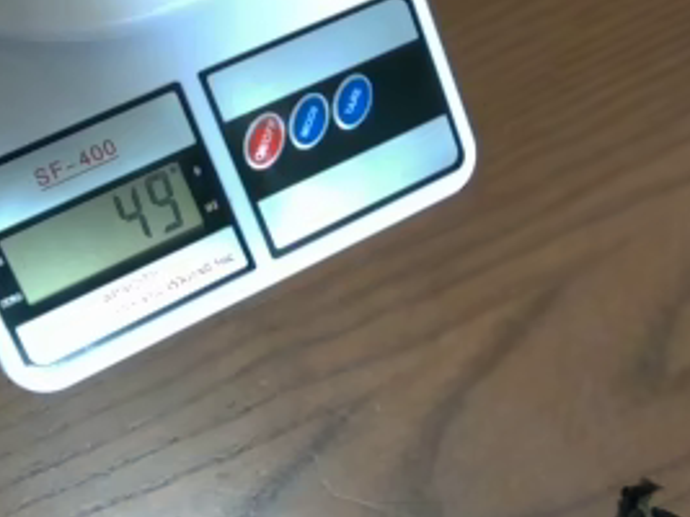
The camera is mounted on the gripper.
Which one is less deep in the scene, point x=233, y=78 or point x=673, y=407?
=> point x=233, y=78
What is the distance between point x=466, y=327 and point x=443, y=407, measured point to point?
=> approximately 2.7 cm
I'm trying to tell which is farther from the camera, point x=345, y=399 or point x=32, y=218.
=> point x=345, y=399
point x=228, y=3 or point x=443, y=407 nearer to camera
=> point x=228, y=3
